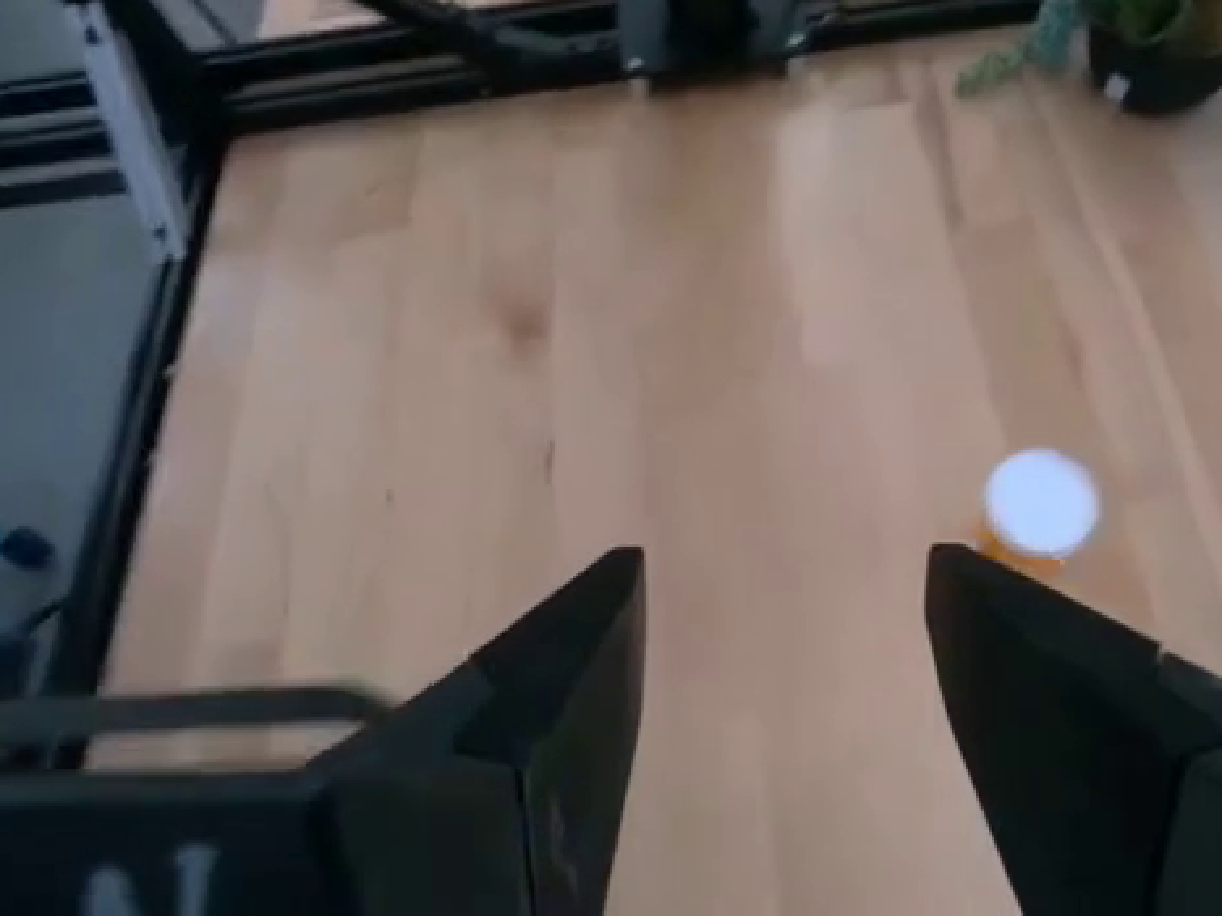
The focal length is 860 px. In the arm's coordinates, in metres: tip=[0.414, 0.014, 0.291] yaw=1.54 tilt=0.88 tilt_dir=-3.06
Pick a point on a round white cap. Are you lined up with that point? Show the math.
Round white cap: pixel (1042, 488)
Spot straight below the gripper: (837, 823)
Gap right in the image ≈ 0.094 m
Gap up in the image ≈ 0.123 m
Image right, in the arm's axes = (cos(yaw), sin(yaw)) = (cos(1.54), sin(1.54)) = (0.031, 1.000)
Image up, in the arm's axes = (-sin(yaw), cos(yaw)) = (-1.000, 0.031)
Move = gap right × image right + gap up × image up = 0.094 × (0.031, 1.000) + 0.123 × (-1.000, 0.031) = (-0.120, 0.098) m
New position = tip + move = (0.414, 0.014) + (-0.120, 0.098) = (0.294, 0.112) m
Distance to move = √((-0.120)² + 0.098²) = 0.155 m
Lined up (within 0.02 m)? 0.155 ≥ 0.02, so no
